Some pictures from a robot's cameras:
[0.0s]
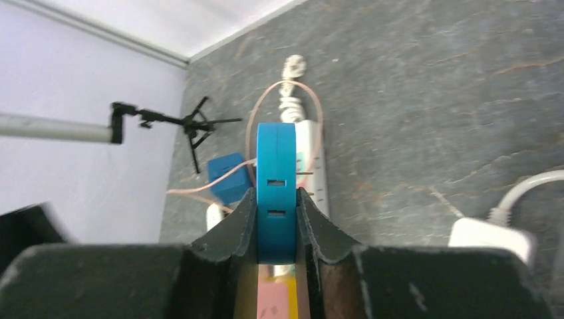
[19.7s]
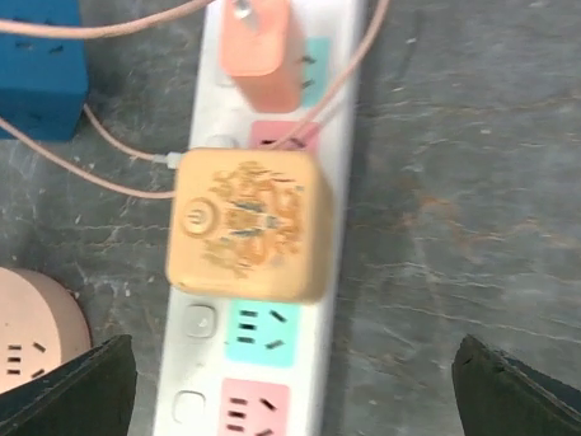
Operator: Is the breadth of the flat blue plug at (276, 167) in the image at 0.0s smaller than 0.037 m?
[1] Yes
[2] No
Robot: 1
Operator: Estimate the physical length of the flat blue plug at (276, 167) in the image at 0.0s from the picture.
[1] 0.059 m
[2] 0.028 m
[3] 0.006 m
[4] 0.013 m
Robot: 1
